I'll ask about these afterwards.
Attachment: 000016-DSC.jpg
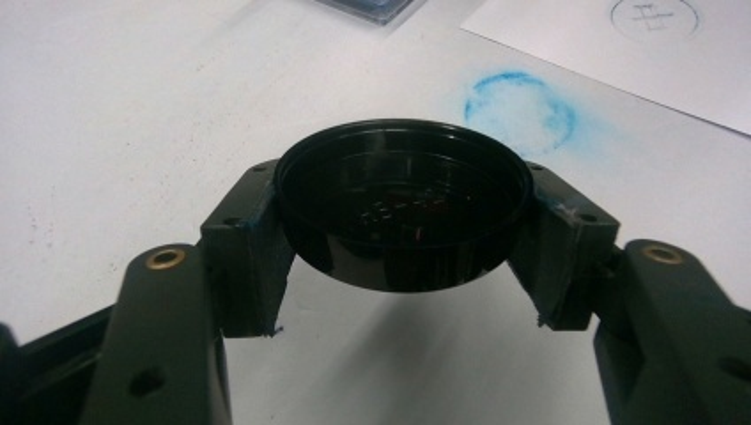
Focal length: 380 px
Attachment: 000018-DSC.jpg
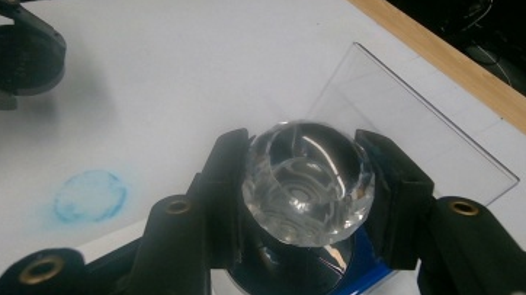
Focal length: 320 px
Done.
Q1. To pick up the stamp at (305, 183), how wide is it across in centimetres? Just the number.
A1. 4

